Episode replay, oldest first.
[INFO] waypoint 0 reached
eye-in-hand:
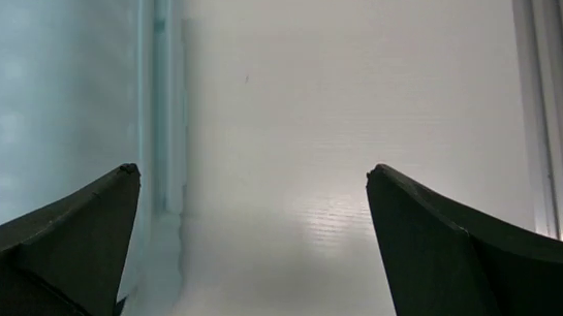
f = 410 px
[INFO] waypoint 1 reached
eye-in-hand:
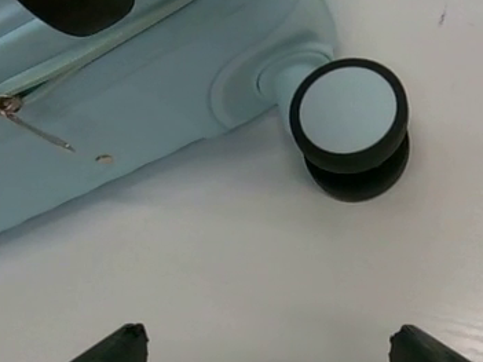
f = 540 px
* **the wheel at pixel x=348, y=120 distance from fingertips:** 12.6cm.
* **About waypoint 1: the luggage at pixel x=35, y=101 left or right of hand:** Left.
